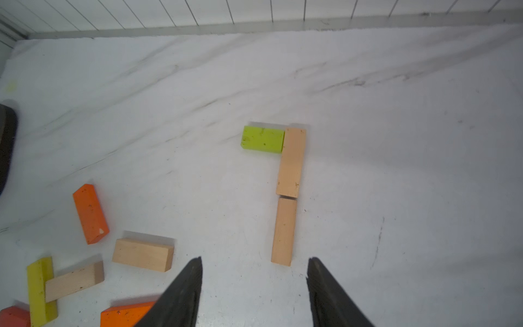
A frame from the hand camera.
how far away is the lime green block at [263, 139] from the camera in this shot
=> About 0.257 metres
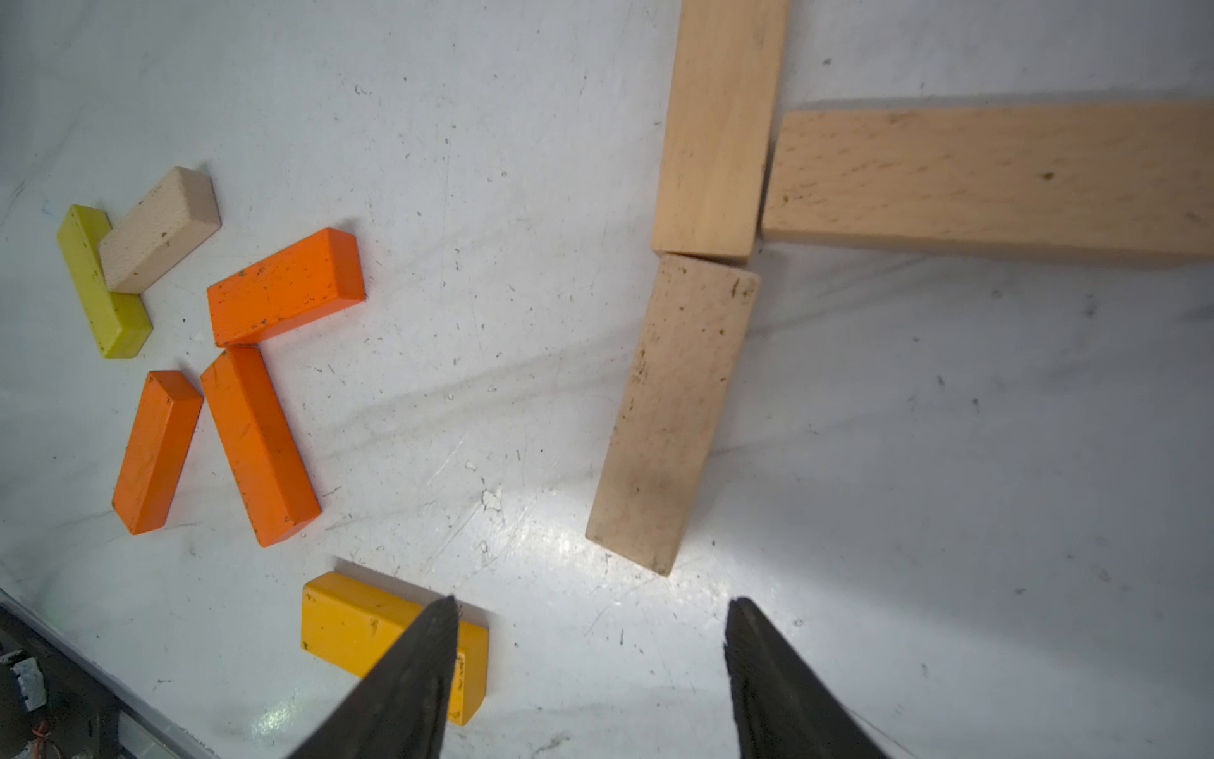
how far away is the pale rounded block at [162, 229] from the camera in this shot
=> About 0.222 metres
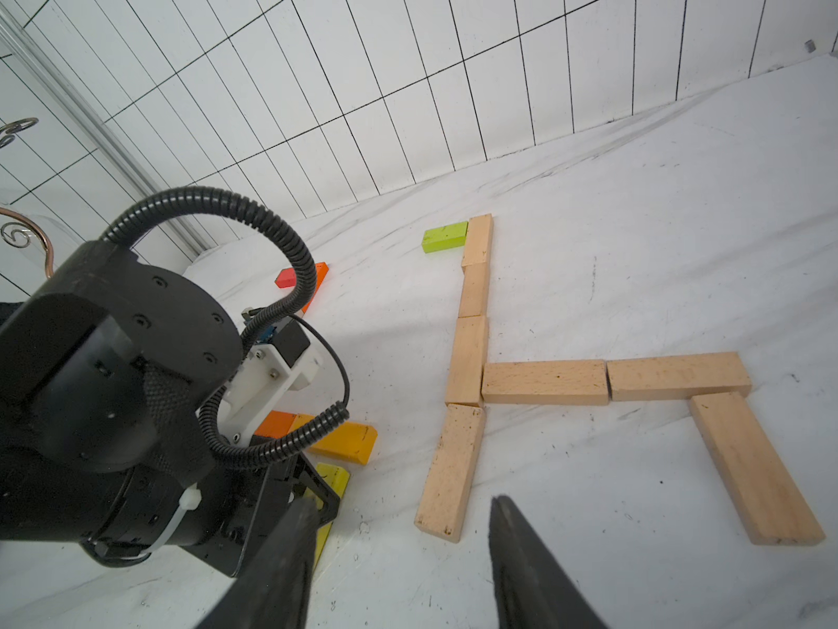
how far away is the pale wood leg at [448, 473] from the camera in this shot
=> About 0.255 metres
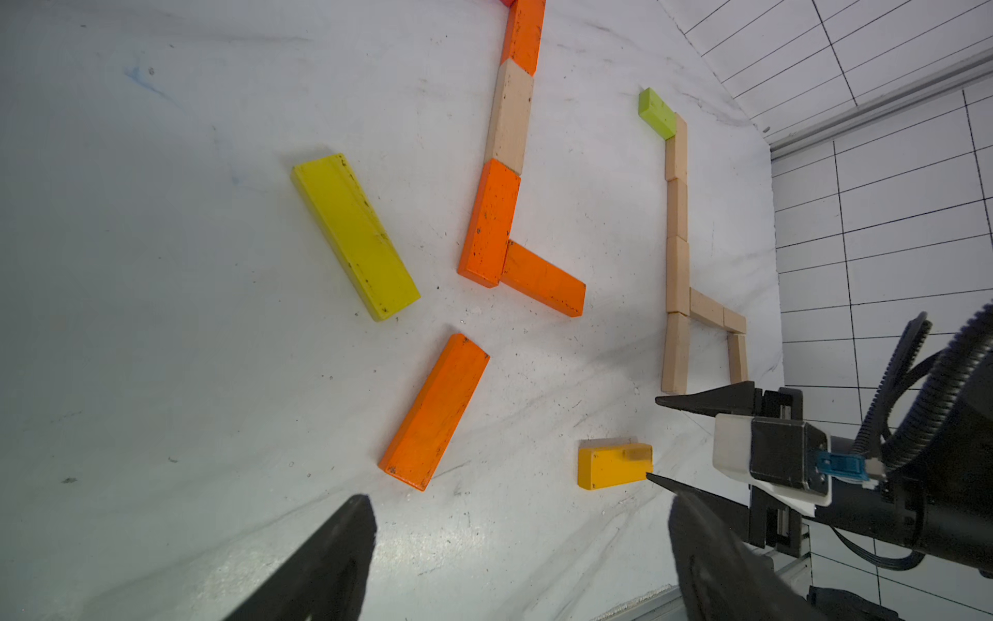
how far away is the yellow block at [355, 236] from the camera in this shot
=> About 0.196 metres
